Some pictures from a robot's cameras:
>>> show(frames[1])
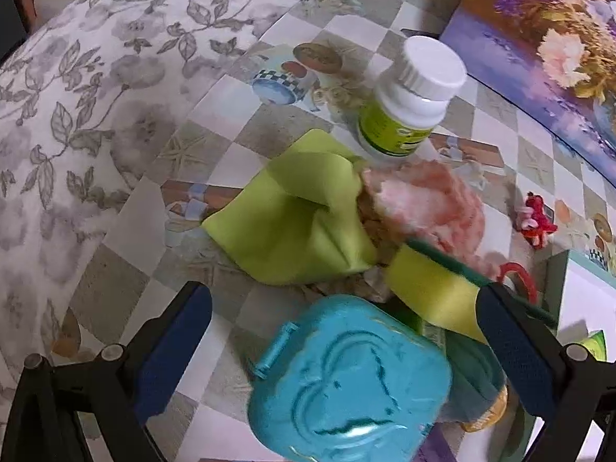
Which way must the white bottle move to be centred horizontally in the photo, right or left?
left

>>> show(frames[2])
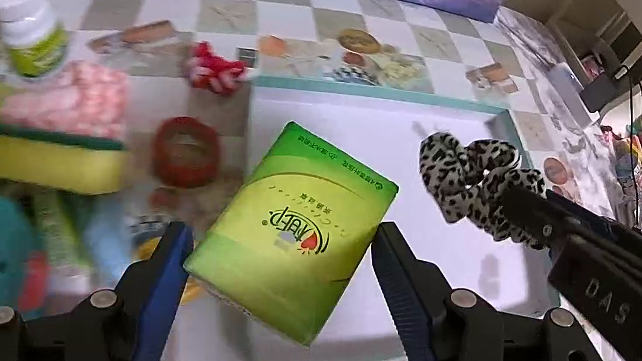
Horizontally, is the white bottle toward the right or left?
left

